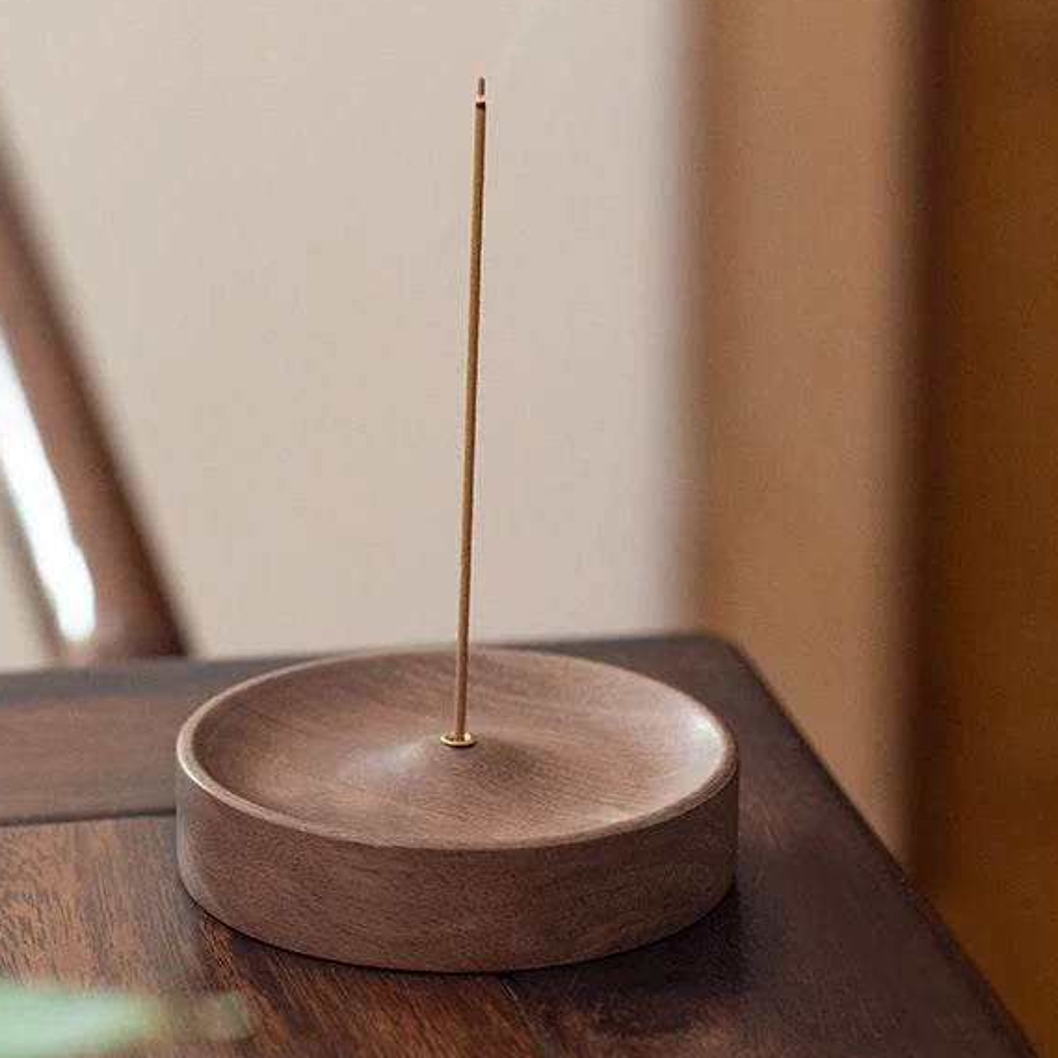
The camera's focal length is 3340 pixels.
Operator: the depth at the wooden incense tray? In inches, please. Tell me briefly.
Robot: Its depth is about 23.6 in.
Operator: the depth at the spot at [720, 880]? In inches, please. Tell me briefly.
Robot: Its depth is about 23.5 in.
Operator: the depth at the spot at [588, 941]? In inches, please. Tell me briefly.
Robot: Its depth is about 22.8 in.
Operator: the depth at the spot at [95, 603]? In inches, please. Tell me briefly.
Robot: Its depth is about 31.5 in.
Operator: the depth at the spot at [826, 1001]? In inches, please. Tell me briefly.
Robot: Its depth is about 22.3 in.
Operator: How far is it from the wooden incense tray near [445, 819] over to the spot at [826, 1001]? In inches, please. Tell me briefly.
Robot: It comes to 3.1 in.
